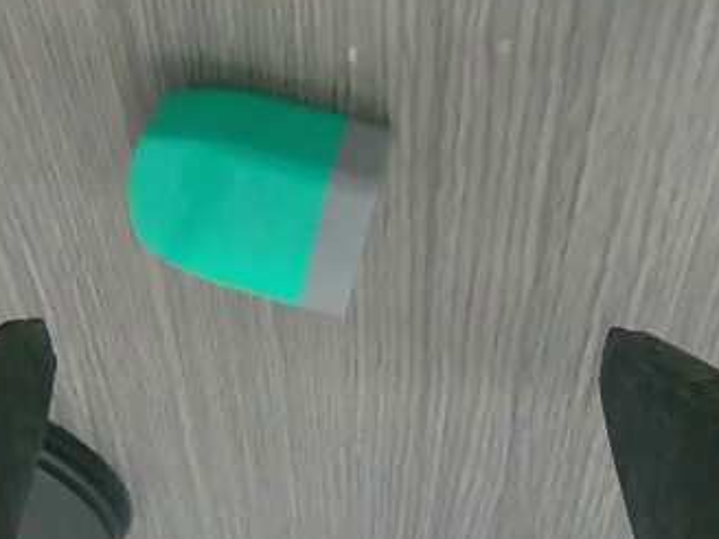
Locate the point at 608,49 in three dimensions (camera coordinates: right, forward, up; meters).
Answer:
(0.047, 0.179, 0.042)

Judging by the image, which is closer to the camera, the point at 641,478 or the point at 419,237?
the point at 641,478

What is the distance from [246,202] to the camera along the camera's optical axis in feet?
0.63

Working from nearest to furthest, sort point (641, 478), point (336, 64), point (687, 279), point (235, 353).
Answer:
1. point (641, 478)
2. point (336, 64)
3. point (687, 279)
4. point (235, 353)

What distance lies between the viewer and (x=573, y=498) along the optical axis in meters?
0.29

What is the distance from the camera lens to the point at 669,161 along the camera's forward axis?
195 mm

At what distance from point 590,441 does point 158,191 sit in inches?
5.64

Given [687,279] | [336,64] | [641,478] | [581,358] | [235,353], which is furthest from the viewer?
[235,353]

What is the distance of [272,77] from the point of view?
19.8 centimetres

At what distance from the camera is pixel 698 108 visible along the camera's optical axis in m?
0.18

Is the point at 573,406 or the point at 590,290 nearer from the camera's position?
the point at 590,290

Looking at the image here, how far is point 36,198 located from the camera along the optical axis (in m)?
0.24

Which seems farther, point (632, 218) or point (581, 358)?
point (581, 358)

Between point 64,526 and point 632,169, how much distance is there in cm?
23.8

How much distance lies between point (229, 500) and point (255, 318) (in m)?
0.10

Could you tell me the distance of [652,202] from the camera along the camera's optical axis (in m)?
0.20

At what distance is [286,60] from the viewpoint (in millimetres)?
193

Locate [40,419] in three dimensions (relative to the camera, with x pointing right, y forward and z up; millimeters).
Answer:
(-48, 143, -23)

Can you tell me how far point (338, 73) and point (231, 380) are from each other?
117mm

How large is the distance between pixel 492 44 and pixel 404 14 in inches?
0.71

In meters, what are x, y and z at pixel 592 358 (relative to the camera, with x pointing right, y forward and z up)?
(0.059, 0.242, -0.022)

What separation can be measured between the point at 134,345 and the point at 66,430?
62 millimetres

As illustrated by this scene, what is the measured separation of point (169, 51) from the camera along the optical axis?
0.648 feet
